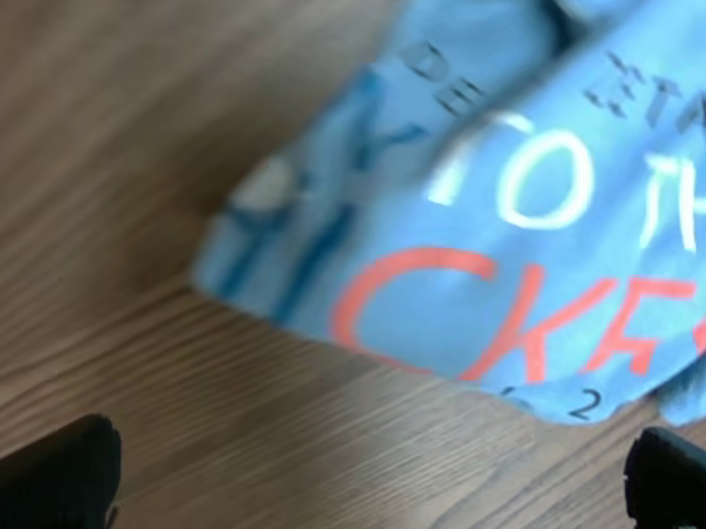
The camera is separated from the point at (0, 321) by 9 inches.
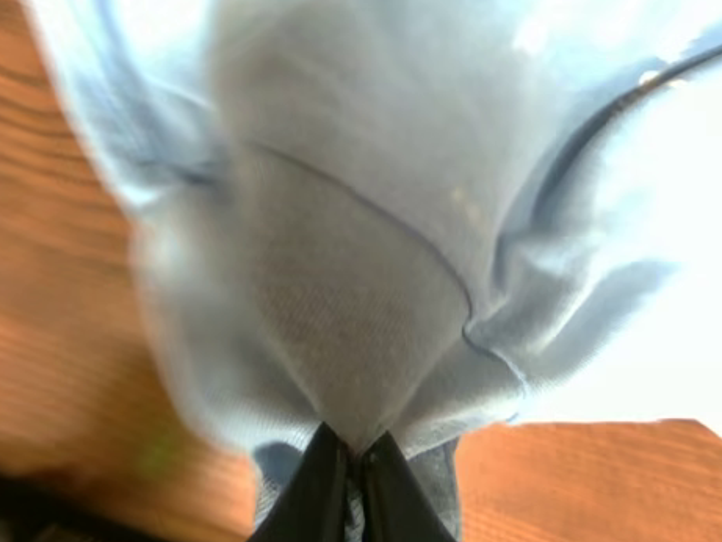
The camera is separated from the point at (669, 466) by 8 inches.
